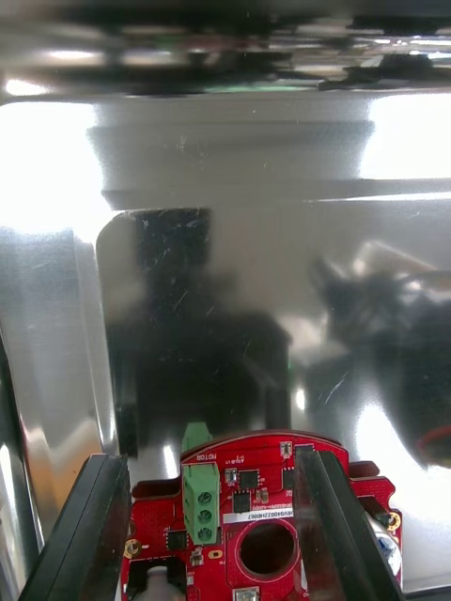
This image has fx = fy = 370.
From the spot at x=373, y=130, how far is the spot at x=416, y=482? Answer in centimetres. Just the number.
11.8

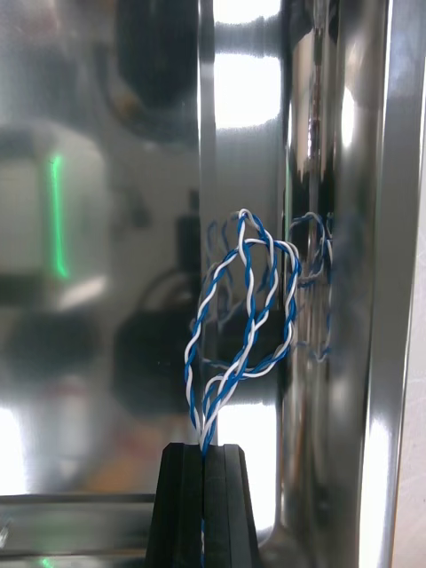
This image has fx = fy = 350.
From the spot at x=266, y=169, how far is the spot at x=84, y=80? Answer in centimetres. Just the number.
6.7

